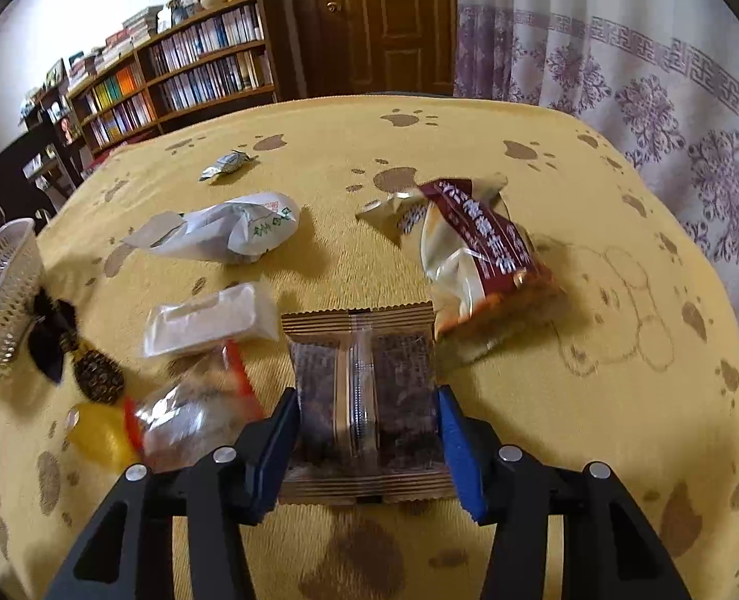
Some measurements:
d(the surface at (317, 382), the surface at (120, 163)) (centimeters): 49.4
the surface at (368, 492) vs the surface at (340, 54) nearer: surface at (368, 492)
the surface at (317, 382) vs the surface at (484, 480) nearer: surface at (484, 480)
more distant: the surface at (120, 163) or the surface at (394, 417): surface at (120, 163)
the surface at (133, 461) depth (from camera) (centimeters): 9.7
